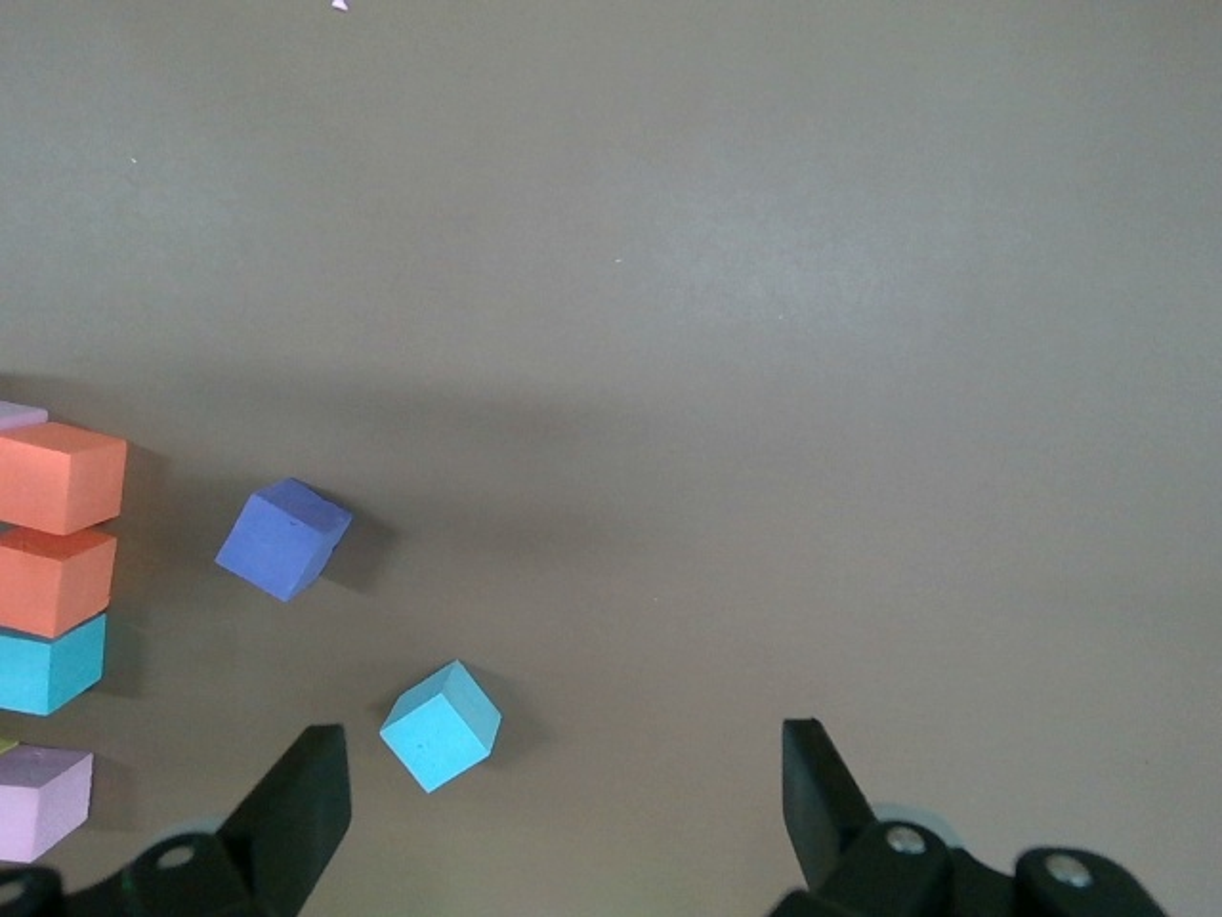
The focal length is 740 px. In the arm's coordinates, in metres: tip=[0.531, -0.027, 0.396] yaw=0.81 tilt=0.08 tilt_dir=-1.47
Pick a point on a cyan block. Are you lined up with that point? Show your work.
Cyan block: pixel (440, 730)
Spot straight below the gripper: (623, 447)
Error right in the image ≈ -0.135 m
Error up in the image ≈ -0.203 m
Image right, in the arm's axes = (cos(yaw), sin(yaw)) = (cos(0.81), sin(0.81)) = (0.689, 0.724)
Image up, in the arm's axes = (-sin(yaw), cos(yaw)) = (-0.724, 0.689)
Move = error right · image right + error up · image up = -0.135 · (0.689, 0.724) + (-0.203) · (-0.724, 0.689) = (0.054, -0.238) m
Goal = tip + move = (0.531, -0.027) + (0.054, -0.238) = (0.585, -0.265) m
Distance to move = √(0.054² + (-0.238)²) = 0.244 m
Lined up (within 0.02 m)? 0.244 ≥ 0.02, so no
